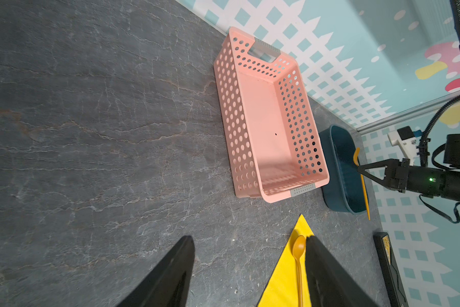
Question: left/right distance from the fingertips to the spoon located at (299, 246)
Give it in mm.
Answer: 109 mm to the right

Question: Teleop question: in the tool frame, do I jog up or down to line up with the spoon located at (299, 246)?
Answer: Down

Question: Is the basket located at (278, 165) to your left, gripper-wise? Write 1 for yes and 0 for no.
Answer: 0

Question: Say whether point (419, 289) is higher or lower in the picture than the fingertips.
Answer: Lower

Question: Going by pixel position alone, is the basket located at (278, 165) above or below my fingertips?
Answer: Above

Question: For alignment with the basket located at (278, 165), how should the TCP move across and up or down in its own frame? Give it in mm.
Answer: 76 mm to the right, then 130 mm down

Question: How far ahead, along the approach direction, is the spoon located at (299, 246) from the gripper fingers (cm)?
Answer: Around 17.3 cm

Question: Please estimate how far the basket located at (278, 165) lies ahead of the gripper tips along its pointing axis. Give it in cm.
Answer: Around 28.7 cm

